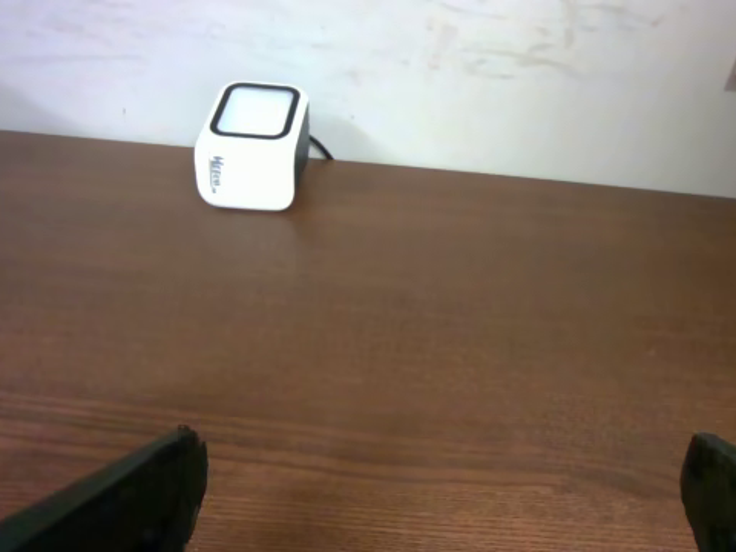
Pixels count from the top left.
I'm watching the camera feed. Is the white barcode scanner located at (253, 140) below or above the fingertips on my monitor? above
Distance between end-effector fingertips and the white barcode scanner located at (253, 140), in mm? 432 millimeters
